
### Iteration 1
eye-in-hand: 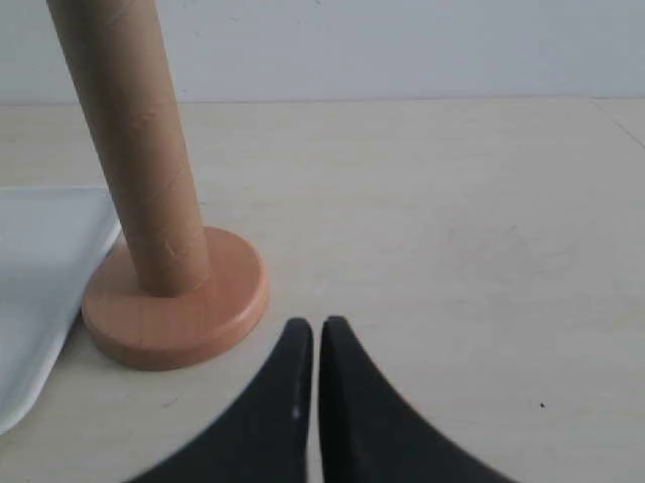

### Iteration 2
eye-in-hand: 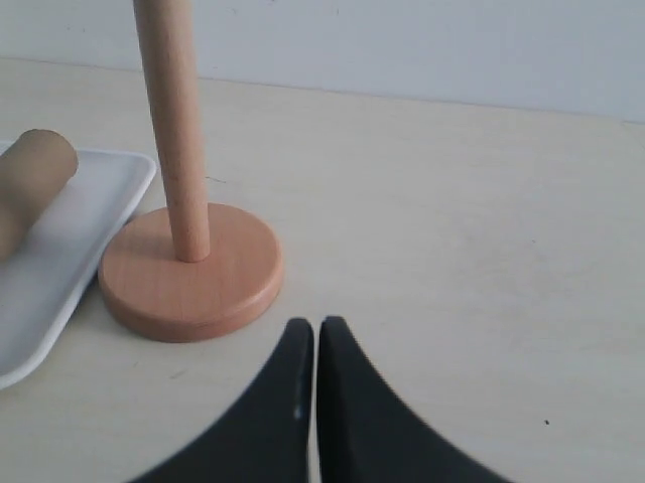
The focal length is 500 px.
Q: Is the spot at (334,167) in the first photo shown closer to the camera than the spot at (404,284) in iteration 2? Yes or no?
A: no
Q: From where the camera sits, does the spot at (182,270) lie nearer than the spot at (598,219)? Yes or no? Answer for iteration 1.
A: yes
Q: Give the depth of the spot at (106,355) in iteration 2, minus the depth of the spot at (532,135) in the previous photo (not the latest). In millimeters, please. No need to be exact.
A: -254 mm
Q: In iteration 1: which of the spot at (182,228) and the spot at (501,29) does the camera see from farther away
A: the spot at (501,29)
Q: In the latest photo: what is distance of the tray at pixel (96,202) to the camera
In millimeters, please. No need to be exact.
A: 427 mm
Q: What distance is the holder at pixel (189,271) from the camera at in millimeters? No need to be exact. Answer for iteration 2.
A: 343 mm
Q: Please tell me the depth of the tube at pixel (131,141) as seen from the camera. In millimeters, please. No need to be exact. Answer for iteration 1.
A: 269 mm
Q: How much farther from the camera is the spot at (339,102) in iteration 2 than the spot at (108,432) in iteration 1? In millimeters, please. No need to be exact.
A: 340 mm
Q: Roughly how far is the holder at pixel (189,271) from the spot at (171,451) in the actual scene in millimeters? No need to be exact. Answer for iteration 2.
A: 117 mm
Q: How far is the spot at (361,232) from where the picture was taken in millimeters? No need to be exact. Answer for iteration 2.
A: 421 mm
